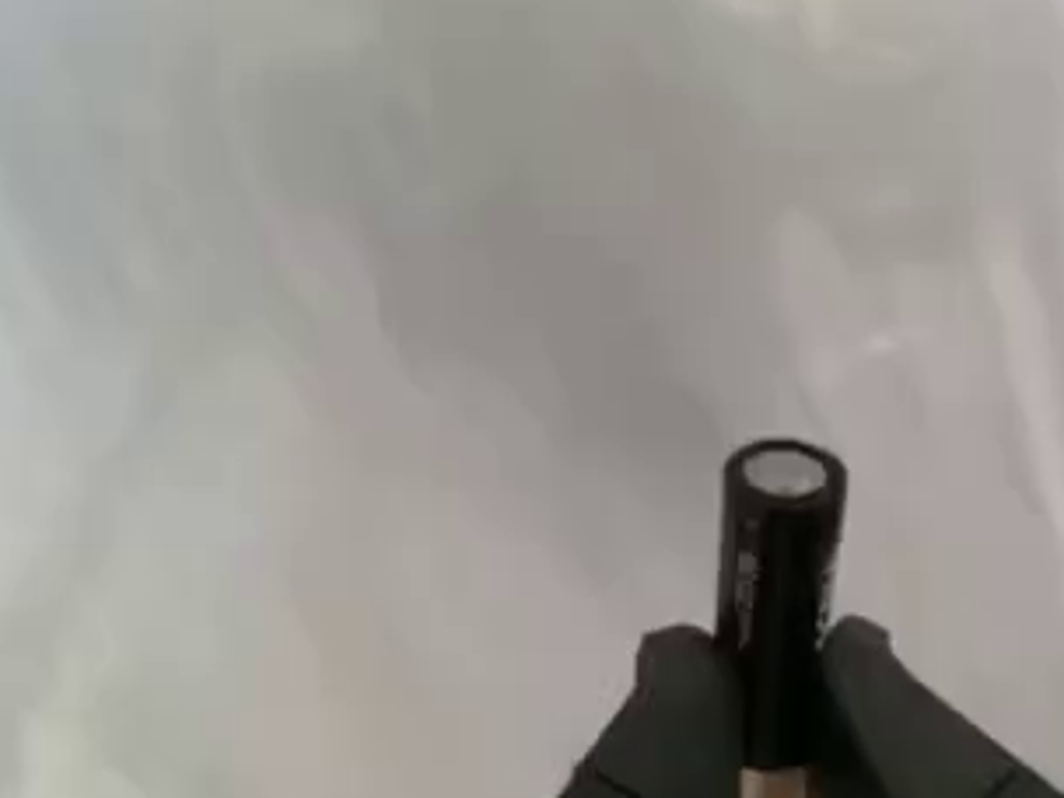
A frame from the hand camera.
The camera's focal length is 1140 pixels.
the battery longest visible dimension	2.8 cm.
